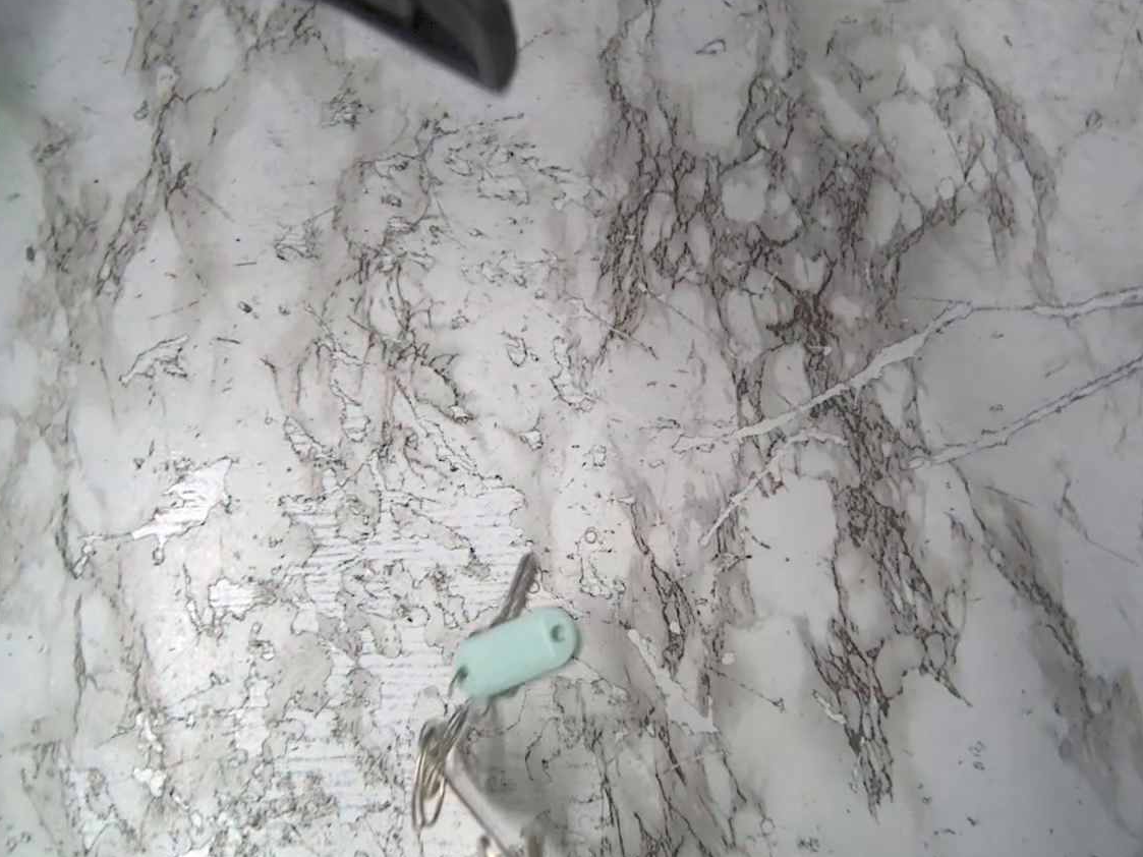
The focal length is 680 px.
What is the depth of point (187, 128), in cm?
31.6
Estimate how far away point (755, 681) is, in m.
0.27
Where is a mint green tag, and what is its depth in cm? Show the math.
Position in the image: (529, 645)
Opposite edges: (454, 679), (574, 626)
Span in pixels = √((574 - 454)² + (679 - 626)²) = 131 px
True span ≈ 5.0 cm
Distance from the camera = focal length × true span / span in pixels = 680 × 5.0 / 131 = 26.0 cm
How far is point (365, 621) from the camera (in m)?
0.27
